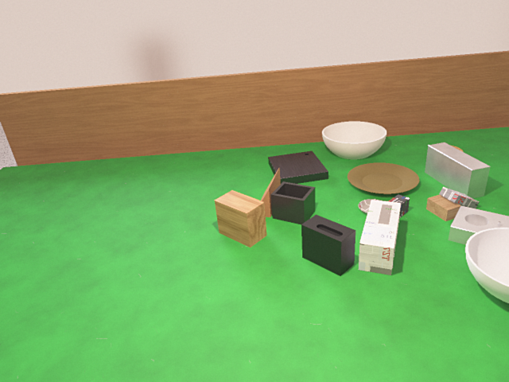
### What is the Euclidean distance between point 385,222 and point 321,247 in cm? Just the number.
13.2

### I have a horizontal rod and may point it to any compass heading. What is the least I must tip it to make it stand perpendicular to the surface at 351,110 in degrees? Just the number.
0

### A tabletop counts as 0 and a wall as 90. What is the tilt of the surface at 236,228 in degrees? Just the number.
90

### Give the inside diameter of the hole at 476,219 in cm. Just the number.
4.1

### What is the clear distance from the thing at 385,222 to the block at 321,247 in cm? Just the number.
1.0

